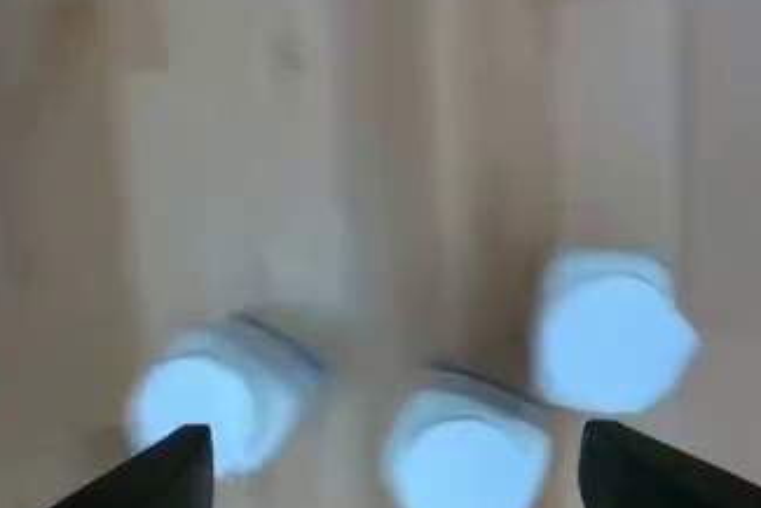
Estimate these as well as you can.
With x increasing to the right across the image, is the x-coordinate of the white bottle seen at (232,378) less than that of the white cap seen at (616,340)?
yes
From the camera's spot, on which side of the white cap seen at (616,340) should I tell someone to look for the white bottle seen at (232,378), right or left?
left
